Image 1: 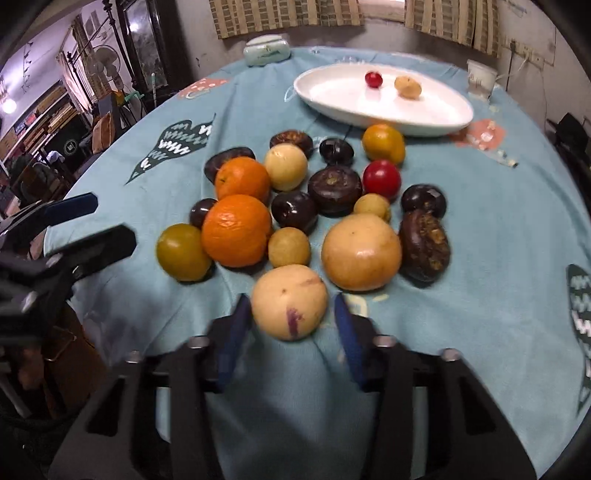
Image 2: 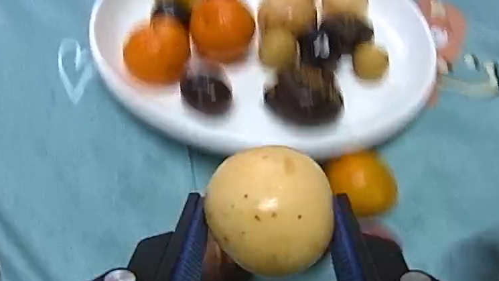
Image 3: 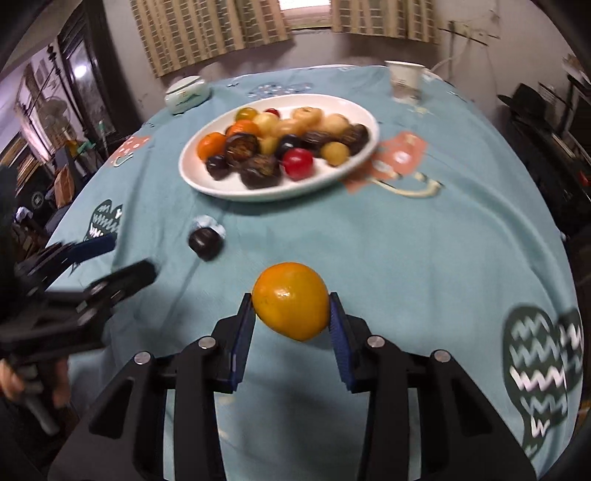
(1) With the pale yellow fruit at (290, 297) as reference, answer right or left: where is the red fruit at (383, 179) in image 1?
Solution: Right.
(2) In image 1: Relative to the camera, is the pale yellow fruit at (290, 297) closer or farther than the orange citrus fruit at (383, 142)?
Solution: Closer.
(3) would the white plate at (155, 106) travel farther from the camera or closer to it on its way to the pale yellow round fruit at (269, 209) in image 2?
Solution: Closer.
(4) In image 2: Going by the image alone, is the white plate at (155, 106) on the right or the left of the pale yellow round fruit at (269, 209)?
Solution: Left.
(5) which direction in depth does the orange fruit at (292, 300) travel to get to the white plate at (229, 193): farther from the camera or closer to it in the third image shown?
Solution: Farther.
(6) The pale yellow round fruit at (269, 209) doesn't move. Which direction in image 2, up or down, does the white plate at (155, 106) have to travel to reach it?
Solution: Down.
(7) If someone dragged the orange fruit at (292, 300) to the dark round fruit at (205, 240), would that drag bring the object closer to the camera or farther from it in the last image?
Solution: Farther.
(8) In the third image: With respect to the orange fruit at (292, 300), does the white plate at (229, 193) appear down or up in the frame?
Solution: Up.
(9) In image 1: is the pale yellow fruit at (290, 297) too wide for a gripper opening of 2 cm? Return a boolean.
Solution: True
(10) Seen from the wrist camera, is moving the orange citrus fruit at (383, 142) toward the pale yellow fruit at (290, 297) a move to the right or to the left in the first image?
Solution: Left.
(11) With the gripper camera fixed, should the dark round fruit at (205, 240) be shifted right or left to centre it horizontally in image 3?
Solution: Right.
